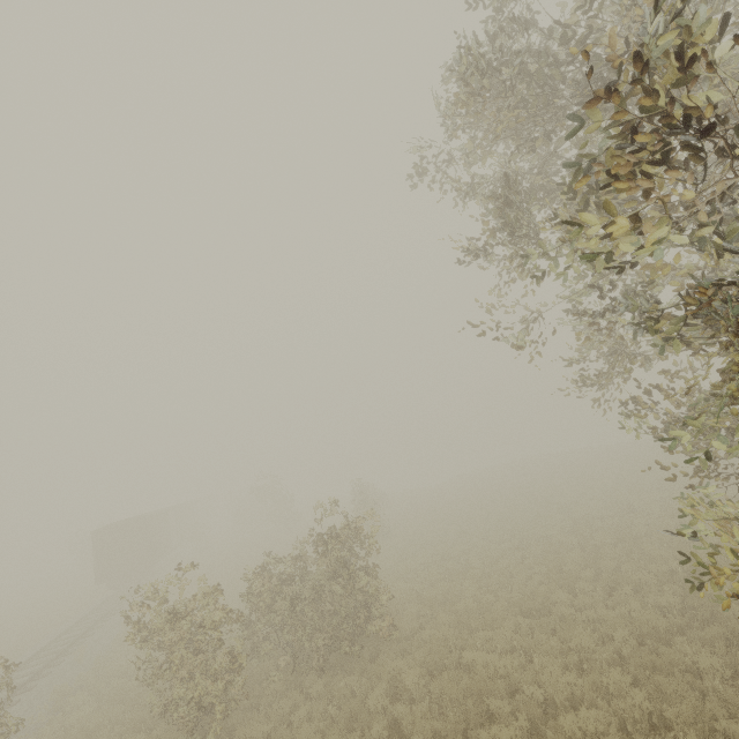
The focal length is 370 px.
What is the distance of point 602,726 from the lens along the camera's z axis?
6750 mm

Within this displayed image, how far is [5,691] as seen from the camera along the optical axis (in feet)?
47.2

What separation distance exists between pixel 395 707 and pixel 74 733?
9.78m

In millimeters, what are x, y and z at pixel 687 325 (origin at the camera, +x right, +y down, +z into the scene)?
(3200, -447, 3717)

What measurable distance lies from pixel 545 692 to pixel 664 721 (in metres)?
2.19

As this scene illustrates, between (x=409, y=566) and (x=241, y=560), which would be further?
(x=241, y=560)

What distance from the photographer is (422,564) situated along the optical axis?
61.4 feet

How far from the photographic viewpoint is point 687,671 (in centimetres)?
791

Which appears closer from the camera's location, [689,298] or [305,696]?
[689,298]

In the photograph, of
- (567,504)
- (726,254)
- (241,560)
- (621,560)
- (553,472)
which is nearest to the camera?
(726,254)

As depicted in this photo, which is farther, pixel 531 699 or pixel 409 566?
pixel 409 566

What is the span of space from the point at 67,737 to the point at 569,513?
2300 centimetres

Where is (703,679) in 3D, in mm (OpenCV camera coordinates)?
(6517, 6044, 7203)

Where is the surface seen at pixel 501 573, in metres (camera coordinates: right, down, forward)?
(5.26, 8.11, 14.71)

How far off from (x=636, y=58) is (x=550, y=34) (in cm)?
470

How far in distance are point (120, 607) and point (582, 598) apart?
84.3ft

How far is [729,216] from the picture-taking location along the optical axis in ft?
16.8

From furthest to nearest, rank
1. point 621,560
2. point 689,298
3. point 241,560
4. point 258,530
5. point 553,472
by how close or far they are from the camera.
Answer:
1. point 258,530
2. point 553,472
3. point 241,560
4. point 621,560
5. point 689,298

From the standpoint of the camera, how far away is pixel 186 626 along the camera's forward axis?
8781 millimetres
